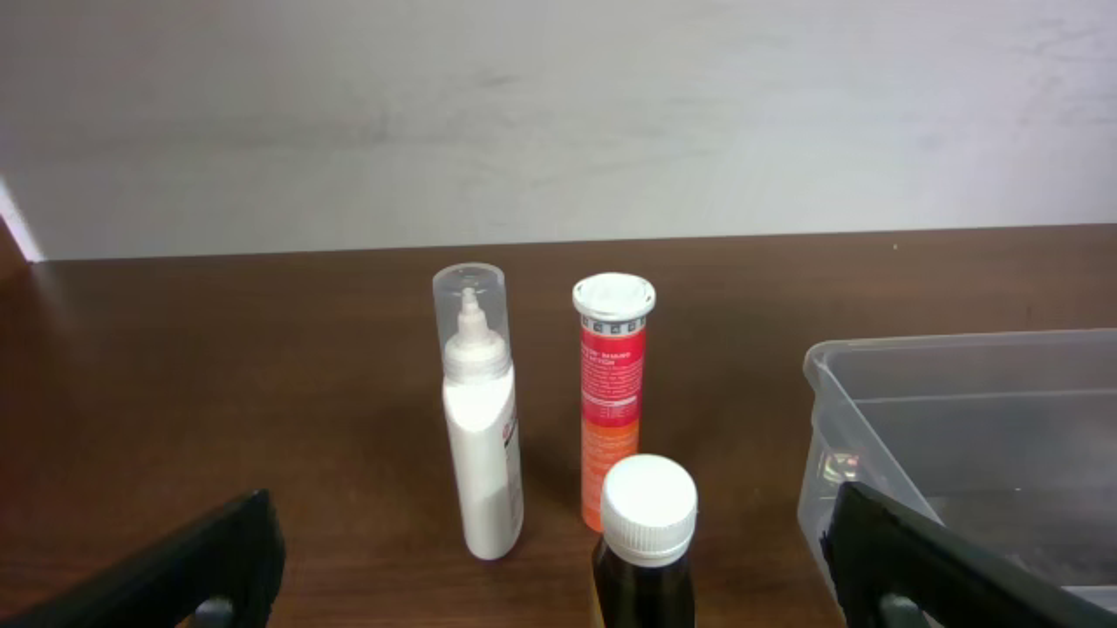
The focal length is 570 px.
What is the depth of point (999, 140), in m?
0.584
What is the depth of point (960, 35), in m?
0.534
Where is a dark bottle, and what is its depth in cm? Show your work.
Pixel: (650, 494)
Edges: (599, 541), (688, 542)
Span in the image = √((688 − 599)² + (542 − 541)²) = 89 px
True span ≈ 2.8 cm
Distance from the camera = focal length × true span / span in the image = 570 × 2.8 / 89 = 17.9 cm
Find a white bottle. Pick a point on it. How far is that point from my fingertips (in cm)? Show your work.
Where the fingertips would meet: pixel (554, 516), depth ≈ 9.5 cm
White bottle: pixel (479, 384), depth ≈ 24.3 cm
Forward = object depth − fingertip depth = 24.3 − 9.5 = 14.8 cm
Right of the fingertips ≈ -3.4 cm
Down from the fingertips ≈ -0.4 cm
Straight-line distance = √(forward² + right² + down²) = √(14.8² + (-3.4)² + (-0.4)²) = 15.2 cm
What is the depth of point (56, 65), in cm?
52.8
